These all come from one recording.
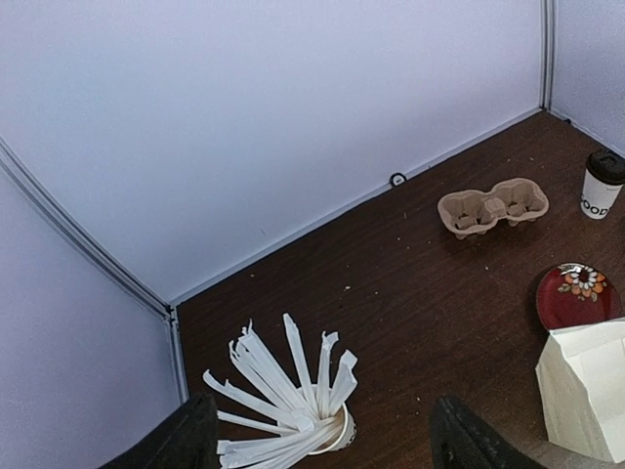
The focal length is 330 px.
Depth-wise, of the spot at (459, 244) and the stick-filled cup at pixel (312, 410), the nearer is the stick-filled cup at pixel (312, 410).
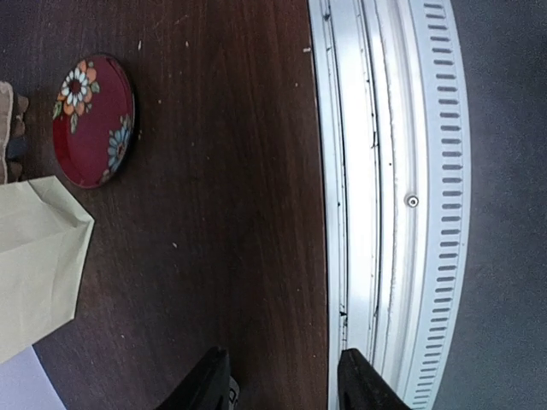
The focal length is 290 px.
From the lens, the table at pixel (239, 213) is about 26 cm away.
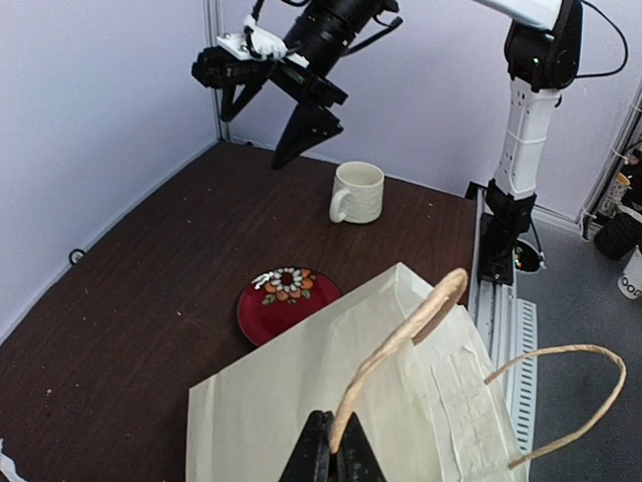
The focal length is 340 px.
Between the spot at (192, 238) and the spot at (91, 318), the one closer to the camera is the spot at (91, 318).
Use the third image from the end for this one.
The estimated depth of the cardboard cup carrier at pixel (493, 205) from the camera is 54 cm.
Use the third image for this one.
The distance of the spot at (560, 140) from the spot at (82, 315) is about 101 cm.
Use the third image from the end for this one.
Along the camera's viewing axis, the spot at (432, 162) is 74 cm out.
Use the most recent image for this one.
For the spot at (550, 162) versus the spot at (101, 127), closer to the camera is the spot at (101, 127).
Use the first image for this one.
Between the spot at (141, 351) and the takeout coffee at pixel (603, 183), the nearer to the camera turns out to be the takeout coffee at pixel (603, 183).
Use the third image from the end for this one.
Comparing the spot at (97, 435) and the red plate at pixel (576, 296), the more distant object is the red plate at pixel (576, 296).
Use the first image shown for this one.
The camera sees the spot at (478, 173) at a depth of 66 cm.
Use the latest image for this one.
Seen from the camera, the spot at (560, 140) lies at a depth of 61 cm.
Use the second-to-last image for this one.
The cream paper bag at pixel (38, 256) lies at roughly 24 cm from the camera.
